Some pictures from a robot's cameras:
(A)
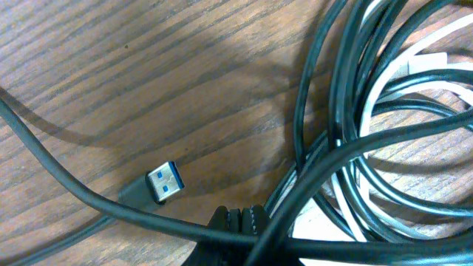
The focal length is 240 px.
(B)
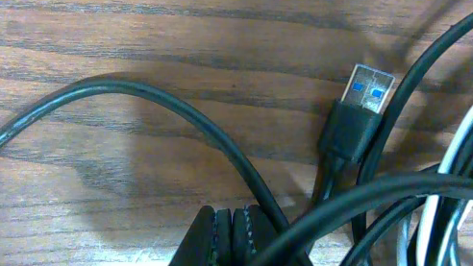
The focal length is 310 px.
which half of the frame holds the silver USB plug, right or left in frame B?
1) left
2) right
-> 2
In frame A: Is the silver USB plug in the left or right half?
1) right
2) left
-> 2
